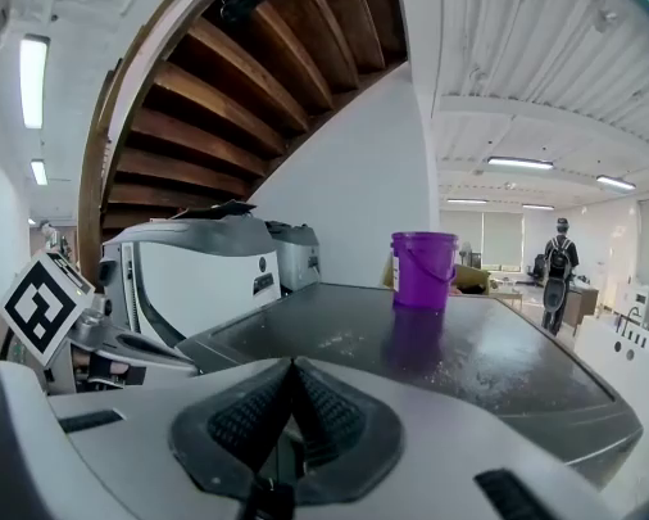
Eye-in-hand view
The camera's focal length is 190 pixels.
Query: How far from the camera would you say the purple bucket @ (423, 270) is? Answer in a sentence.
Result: The camera is 423 mm from the purple bucket @ (423, 270).
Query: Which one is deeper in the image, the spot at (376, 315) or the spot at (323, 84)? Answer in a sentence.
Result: I'd go with the spot at (323, 84).
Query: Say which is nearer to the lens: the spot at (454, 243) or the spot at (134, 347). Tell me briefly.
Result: The spot at (134, 347), I think.
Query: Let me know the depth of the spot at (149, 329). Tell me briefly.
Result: 408 mm, roughly.
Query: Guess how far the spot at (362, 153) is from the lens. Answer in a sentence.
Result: The depth is 1436 mm.
